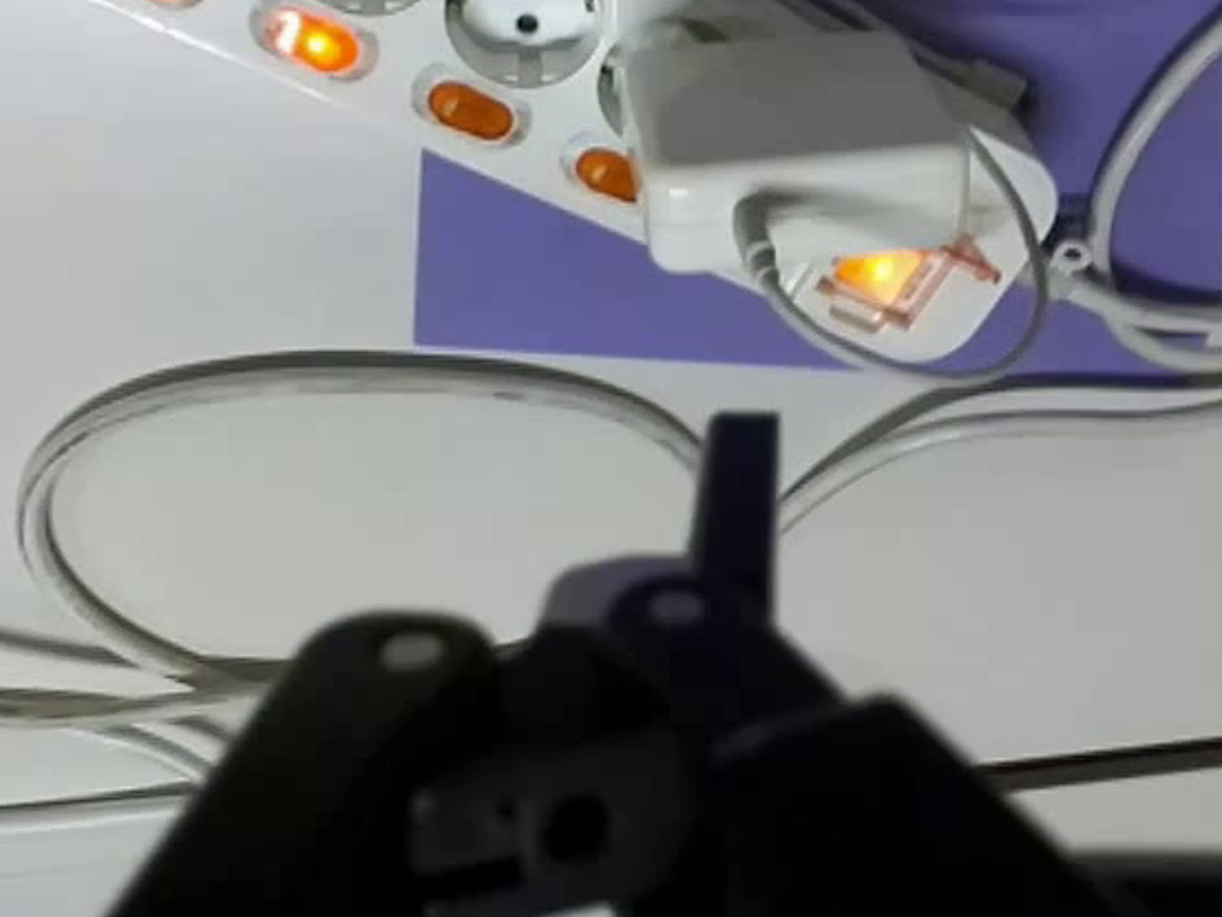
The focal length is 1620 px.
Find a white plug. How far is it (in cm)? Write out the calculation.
Position in the image: (796, 124)
Edge pixels: (638, 161), (962, 132)
Size in pixels = √((962 − 638)² + (161 − 132)²) = 325 px
Actual size ≈ 7.3 cm
Depth = focal length × actual size ÷ size in pixels = 1620 × 7.3 ÷ 325 = 36.4 cm
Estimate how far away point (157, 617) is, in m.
0.538
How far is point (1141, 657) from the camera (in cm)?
62.7
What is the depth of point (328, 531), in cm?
53.0
